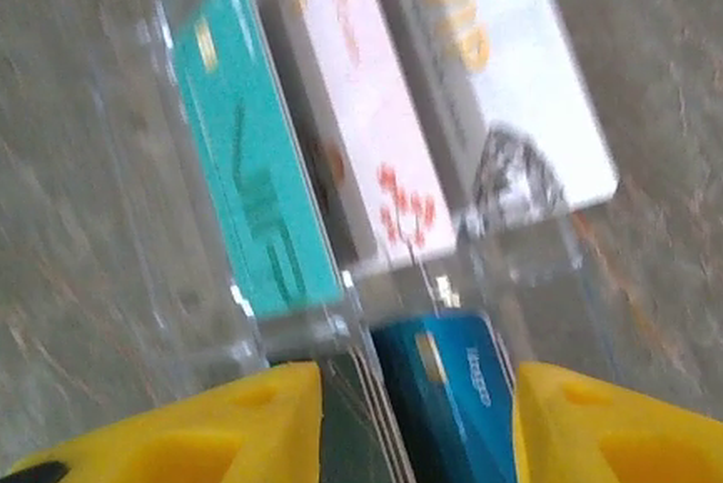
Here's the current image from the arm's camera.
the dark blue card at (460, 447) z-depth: 153 millimetres
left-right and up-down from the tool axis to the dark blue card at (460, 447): 9 millimetres to the right, 58 millimetres down
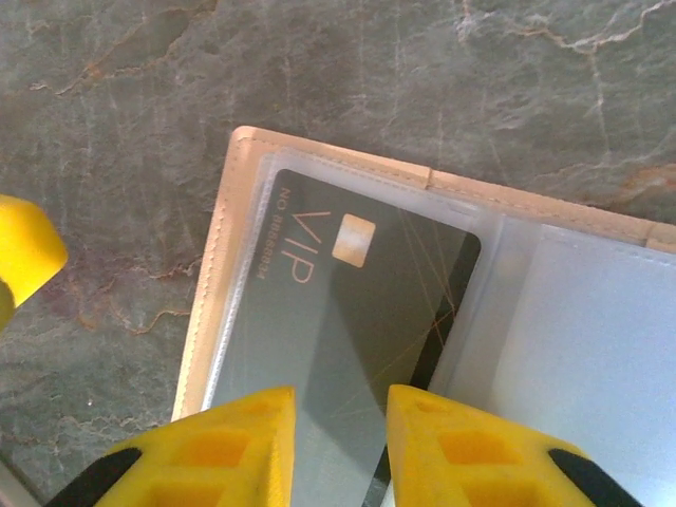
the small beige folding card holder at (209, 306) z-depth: 131 millimetres
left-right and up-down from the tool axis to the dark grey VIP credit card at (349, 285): 1 millimetre to the right, 21 millimetres up
